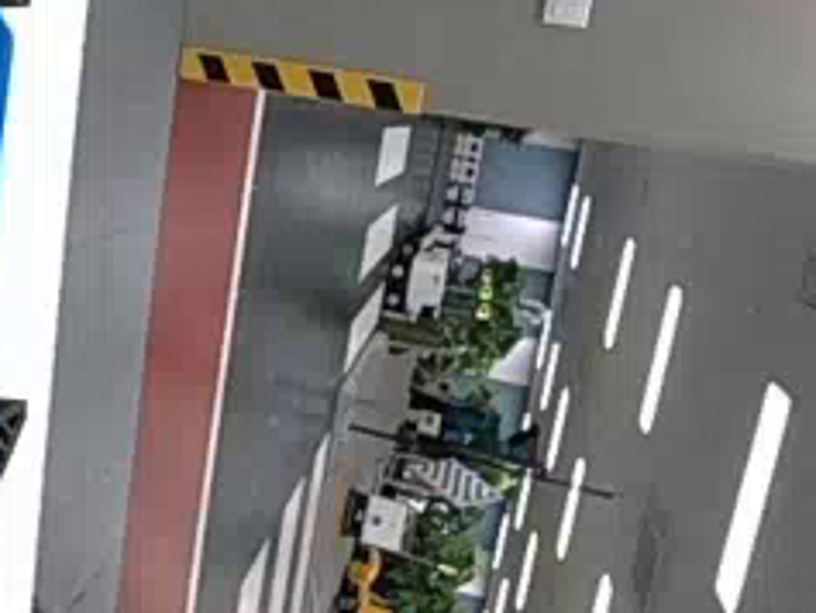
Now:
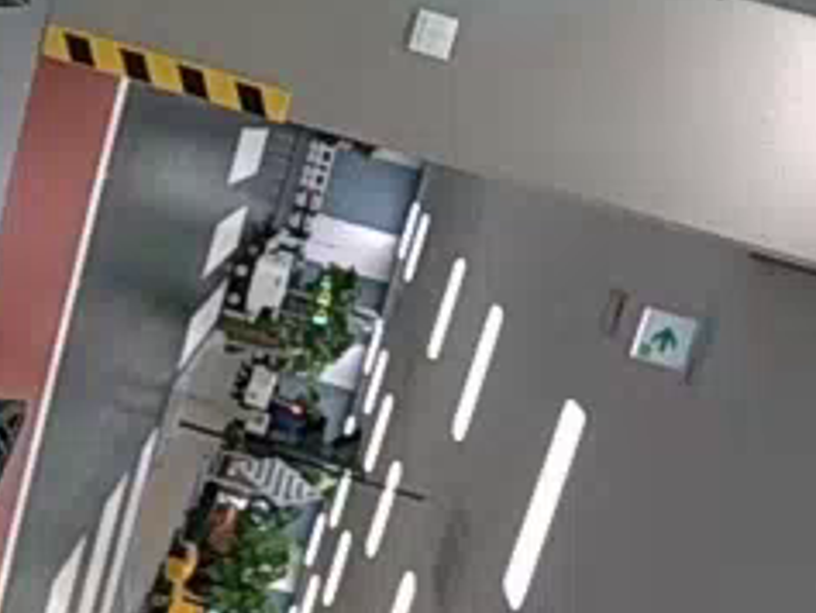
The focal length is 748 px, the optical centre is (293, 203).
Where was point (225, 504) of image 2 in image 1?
[404, 507]
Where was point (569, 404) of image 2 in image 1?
[772, 388]
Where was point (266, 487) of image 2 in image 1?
[445, 488]
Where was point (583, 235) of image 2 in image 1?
[769, 201]
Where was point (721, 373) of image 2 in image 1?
out of view
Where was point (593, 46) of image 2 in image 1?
out of view
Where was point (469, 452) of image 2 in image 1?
[659, 445]
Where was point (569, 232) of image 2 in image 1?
[752, 199]
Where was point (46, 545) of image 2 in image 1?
[232, 547]
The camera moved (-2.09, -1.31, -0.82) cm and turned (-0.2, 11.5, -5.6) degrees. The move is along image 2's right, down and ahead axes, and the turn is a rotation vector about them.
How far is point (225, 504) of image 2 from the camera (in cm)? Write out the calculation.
Same point in image 1: (404, 507)
Lens distortion: small
With the camera's turn undone = (404, 507) rotated by (0.2, -11.5, 5.6) degrees = (223, 504)
Disparity in x = 223 - 225 = -2 px, too small to triangulate
Depth by eye ≈ 1092.0 cm
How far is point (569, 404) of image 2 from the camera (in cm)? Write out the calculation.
Same point in image 1: (772, 388)
Lens distortion: small
With the camera's turn undone = (772, 388) rotated by (0.2, -11.5, 5.6) degrees = (565, 402)
Disparity in x = 565 - 569 = -4 px, too small to triangulate
Depth by eye ≈ 438.1 cm
